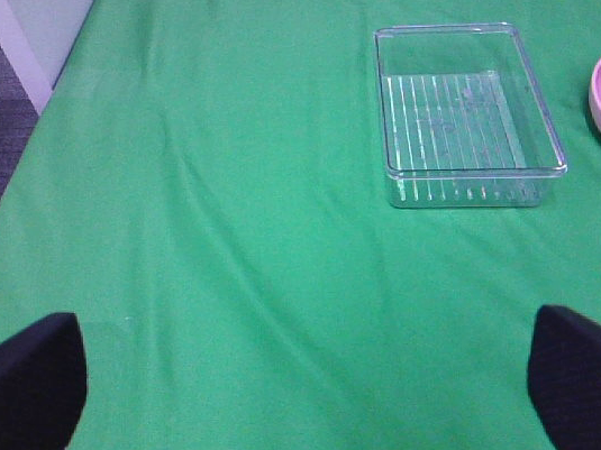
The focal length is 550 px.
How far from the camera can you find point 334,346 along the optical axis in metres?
0.382

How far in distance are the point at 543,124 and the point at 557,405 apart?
1.242 ft

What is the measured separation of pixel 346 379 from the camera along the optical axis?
1.205 ft

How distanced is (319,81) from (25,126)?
1.441 meters

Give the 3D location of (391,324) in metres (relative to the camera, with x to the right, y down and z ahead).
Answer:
(0.063, 0.069, 0.389)

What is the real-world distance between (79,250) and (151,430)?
0.159 m

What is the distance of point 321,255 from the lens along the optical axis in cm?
42.7

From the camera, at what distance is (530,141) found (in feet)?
1.561

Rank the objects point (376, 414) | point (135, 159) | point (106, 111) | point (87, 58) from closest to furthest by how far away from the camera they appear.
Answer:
point (376, 414) → point (135, 159) → point (106, 111) → point (87, 58)

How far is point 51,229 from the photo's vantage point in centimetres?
45.4

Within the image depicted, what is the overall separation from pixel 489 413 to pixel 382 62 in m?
0.347

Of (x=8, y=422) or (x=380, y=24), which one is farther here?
(x=380, y=24)

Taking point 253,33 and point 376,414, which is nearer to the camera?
point 376,414

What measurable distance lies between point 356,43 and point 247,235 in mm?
274

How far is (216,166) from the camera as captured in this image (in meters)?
0.489

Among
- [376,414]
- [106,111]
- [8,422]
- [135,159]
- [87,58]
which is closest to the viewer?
[8,422]

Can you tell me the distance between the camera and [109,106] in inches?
21.49

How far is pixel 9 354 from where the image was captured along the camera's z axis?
9.8 cm

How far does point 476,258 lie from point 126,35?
452 millimetres

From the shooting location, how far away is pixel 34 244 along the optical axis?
44.6 cm

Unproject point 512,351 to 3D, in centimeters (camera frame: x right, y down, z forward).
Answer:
(14.2, 8.4, 37.4)

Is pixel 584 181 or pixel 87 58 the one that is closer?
pixel 584 181

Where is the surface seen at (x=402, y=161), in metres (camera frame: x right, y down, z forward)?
(0.090, -0.056, 0.484)
